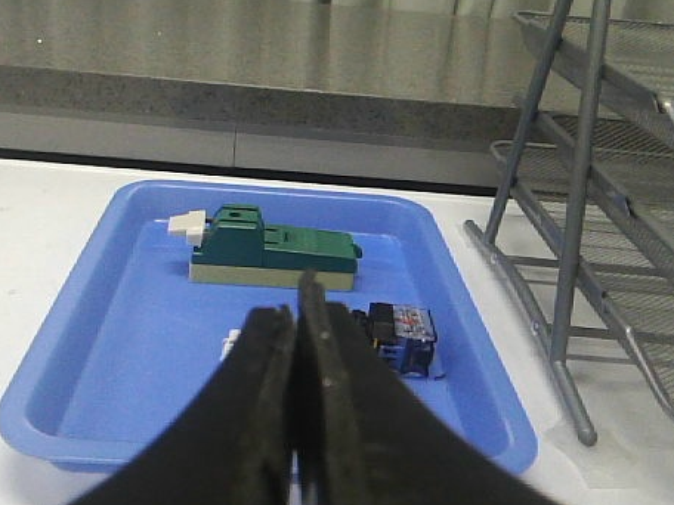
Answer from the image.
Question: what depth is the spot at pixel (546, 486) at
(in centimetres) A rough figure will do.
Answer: The spot at pixel (546, 486) sits about 40 centimetres away.

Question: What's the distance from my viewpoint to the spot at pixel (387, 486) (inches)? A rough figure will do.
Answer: The depth is 3 inches.

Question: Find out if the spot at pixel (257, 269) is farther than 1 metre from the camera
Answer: No

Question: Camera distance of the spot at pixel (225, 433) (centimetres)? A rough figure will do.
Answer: The depth is 8 centimetres.

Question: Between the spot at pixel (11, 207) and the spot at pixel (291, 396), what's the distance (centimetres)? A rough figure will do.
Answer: Somewhere around 58 centimetres.

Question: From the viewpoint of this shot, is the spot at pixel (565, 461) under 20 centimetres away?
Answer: No

